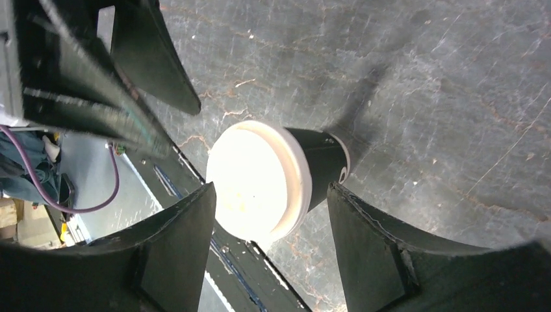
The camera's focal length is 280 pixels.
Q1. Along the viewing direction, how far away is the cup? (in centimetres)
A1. around 17.8 cm

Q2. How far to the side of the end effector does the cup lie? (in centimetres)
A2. 0.2 cm right

